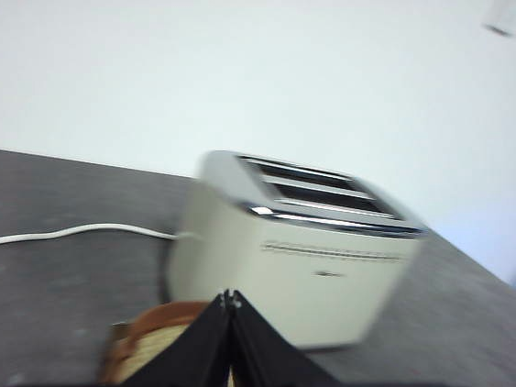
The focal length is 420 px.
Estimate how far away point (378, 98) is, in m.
0.911
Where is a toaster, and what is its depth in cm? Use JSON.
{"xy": [315, 243], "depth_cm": 38.3}
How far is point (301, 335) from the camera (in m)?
0.447
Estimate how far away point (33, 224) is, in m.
0.550
